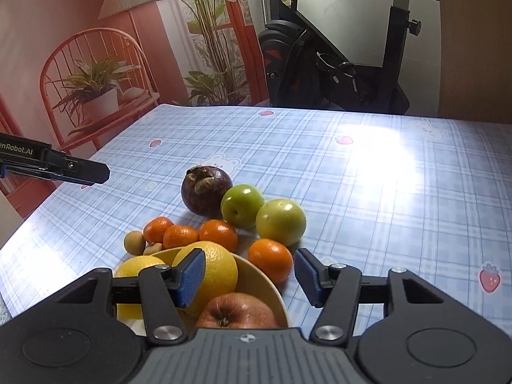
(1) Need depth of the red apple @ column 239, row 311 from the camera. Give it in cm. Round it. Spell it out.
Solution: fifteen centimetres
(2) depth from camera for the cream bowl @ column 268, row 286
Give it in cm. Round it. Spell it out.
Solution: twenty centimetres
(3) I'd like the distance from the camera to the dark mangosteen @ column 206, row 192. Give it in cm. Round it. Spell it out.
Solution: twenty-seven centimetres
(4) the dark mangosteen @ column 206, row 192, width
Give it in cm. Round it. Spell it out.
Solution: five centimetres
